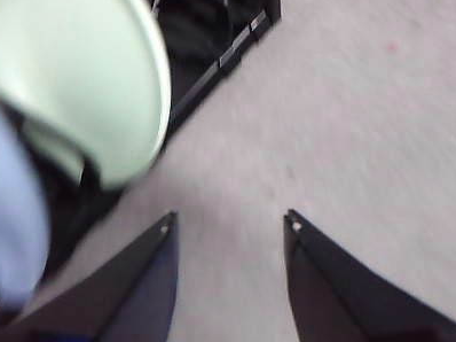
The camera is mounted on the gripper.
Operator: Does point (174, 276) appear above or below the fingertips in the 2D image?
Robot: In the 2D image, point (174, 276) is below the fingertips.
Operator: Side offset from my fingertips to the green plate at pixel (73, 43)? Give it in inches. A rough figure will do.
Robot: My estimate is 5 in to the left.
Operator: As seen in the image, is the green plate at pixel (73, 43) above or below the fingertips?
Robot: In the image, the green plate at pixel (73, 43) is above the fingertips.
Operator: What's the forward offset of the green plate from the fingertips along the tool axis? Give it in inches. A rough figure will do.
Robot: Around 11 in to go.
